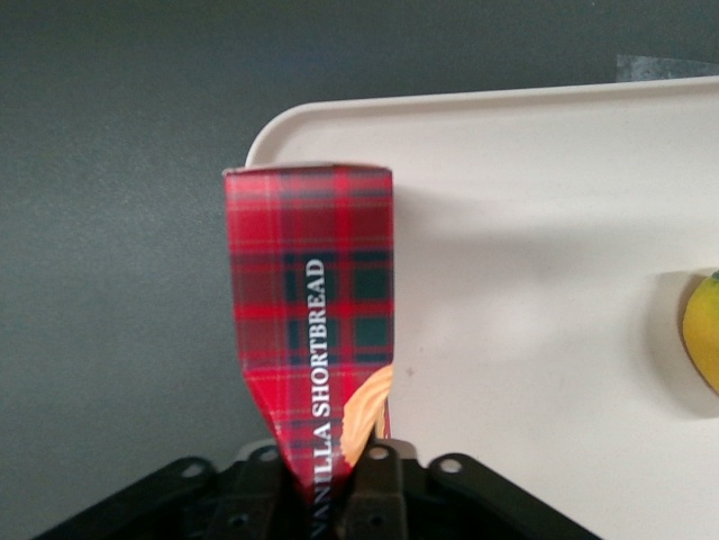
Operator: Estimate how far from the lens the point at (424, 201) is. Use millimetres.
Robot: 206
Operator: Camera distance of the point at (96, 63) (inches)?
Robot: 7.5
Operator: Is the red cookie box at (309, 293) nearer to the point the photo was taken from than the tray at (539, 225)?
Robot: Yes.
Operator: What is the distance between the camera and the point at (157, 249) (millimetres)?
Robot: 201
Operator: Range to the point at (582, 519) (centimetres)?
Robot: 23.0
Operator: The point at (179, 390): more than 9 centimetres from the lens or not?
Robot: Yes.
